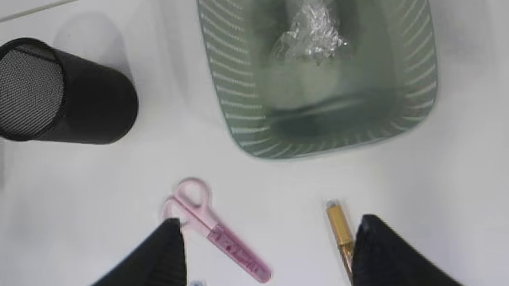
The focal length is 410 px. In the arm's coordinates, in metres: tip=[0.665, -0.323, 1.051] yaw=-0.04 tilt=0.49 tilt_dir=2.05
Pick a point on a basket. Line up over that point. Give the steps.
Basket: at (243, 115)
Where the gripper would land: (333, 168)
Offset right in the image: about -0.068 m
Offset up in the image: about 0.045 m
Image right, in the arm's axes = (cos(yaw), sin(yaw)) = (cos(-0.04), sin(-0.04)) = (0.999, -0.040)
Image up, in the arm's axes = (-sin(yaw), cos(yaw)) = (0.040, 0.999)
Move = offset right * image right + offset up * image up = -0.068 * (0.999, -0.040) + 0.045 * (0.040, 0.999) = (-0.066, 0.048) m
Target = tip + move = (0.665, -0.323) + (-0.066, 0.048) = (0.599, -0.275) m
Distance to move = sqrt((-0.066)^2 + 0.048^2) = 0.082 m
Lined up before moving (within 0.02 m)? 0.082 >= 0.02, so no
